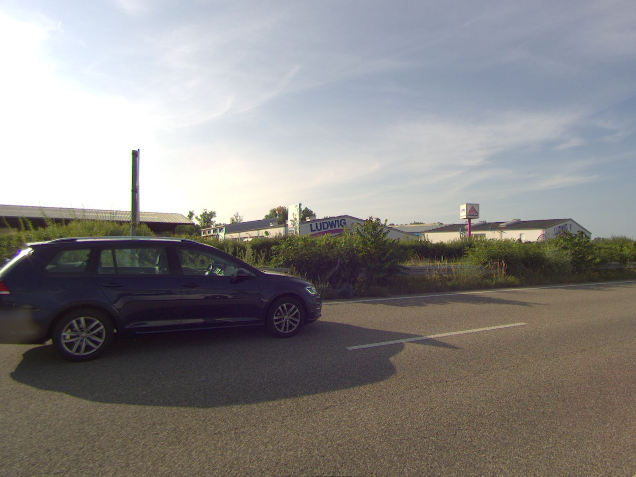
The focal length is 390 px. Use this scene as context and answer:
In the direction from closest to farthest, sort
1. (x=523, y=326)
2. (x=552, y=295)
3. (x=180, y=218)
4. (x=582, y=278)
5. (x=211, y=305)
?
(x=211, y=305)
(x=523, y=326)
(x=552, y=295)
(x=582, y=278)
(x=180, y=218)

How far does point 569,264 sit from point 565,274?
1.23 meters

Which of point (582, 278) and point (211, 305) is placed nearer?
point (211, 305)

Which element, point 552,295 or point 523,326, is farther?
point 552,295

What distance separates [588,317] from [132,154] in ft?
33.8

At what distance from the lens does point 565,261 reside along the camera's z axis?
16.1 m

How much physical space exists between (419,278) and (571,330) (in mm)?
5732

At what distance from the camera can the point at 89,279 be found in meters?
4.88

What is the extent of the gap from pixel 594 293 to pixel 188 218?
58.7 metres

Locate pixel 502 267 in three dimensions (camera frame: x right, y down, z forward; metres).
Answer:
(6.91, 1.03, 14.26)

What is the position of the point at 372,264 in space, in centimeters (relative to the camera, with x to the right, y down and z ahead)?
(164, 74, 1153)

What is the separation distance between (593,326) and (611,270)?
43.8 feet

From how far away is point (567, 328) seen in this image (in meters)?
6.50

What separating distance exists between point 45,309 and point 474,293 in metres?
9.86

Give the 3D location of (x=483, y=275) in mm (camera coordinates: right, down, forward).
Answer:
(6010, 1293, 13808)

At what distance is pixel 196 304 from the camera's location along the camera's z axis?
18.1 feet

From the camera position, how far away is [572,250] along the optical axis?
16.9 m

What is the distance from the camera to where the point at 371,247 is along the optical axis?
1199cm

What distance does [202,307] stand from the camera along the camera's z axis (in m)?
5.56

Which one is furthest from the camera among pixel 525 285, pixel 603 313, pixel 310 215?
pixel 310 215

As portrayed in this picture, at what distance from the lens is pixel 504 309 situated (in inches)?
329

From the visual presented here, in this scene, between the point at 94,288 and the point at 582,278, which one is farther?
the point at 582,278

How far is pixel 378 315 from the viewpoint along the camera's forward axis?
763 centimetres
